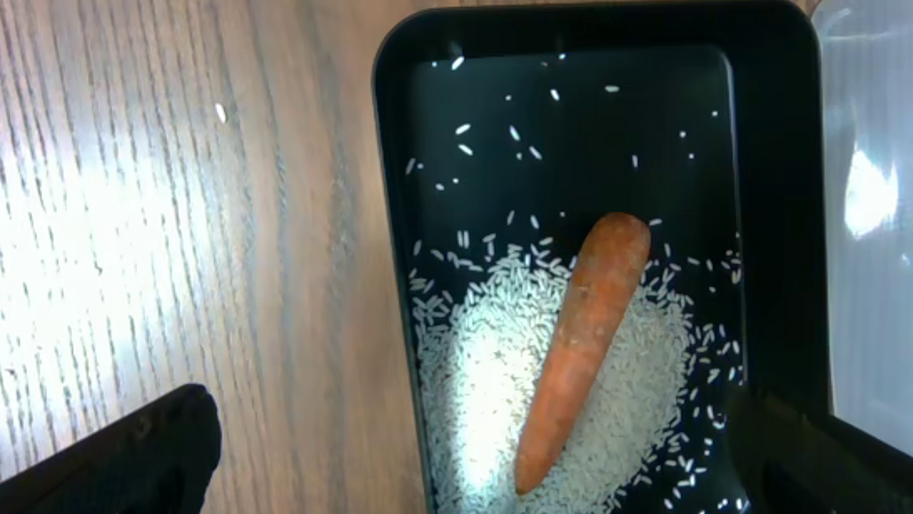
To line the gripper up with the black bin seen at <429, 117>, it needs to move 15 mm left.
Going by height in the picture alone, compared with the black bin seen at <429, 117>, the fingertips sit lower.
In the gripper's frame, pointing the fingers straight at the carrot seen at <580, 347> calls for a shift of 48 mm right and 76 mm down.
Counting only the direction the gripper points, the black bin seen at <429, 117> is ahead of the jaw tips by 150 mm.
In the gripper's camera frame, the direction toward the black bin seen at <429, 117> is up.
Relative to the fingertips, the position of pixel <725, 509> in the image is lower.
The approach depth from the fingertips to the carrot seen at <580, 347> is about 110 mm.
